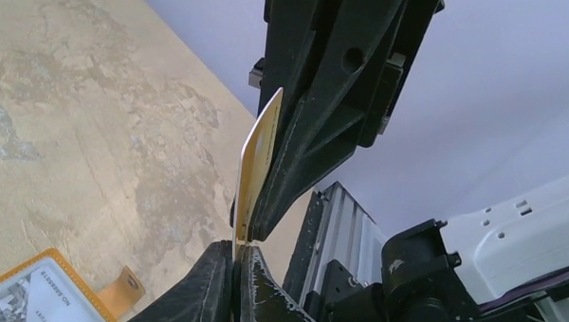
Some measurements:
### What's the distance from my viewpoint to the surface at column 391, row 143?
1: 271.5 cm
2: 31.2 cm
3: 64.1 cm
4: 132.0 cm
3

### Distance from the surface at column 386, row 164 to the surface at column 240, row 284?
1: 113.7 cm
2: 58.1 cm
2

### For the log: distance between the surface at column 315, row 263 and the surface at column 195, row 83?
1: 112.4 cm
2: 55.8 cm
3: 27.8 cm
3

### Can you tell how far the surface at column 254, row 9 is from the camera?
1: 13.0 cm
2: 27.9 cm
3: 6.1 cm
4: 59.8 cm
4

### What's the camera depth reading for the surface at column 386, row 164?
1: 31.6 cm
2: 136.2 cm
3: 65.6 cm
3

### Okay, how far behind the surface at column 240, row 284 does the surface at column 315, row 263 sit?
1: 39.0 cm
2: 25.4 cm
3: 59.9 cm
1

### Please tell me the depth of the surface at column 473, row 139 as seen from the camera.
1: 101.3 cm
2: 61.1 cm
3: 167.8 cm
2

